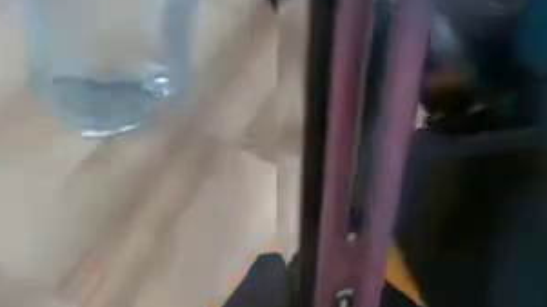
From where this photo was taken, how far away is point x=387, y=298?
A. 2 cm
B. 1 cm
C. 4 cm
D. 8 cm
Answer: D.
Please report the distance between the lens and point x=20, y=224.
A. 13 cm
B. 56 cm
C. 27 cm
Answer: C.
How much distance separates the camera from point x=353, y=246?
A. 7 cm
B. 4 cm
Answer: A.
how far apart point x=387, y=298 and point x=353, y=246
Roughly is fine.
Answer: 2 cm.
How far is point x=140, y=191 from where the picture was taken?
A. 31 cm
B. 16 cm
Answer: A.
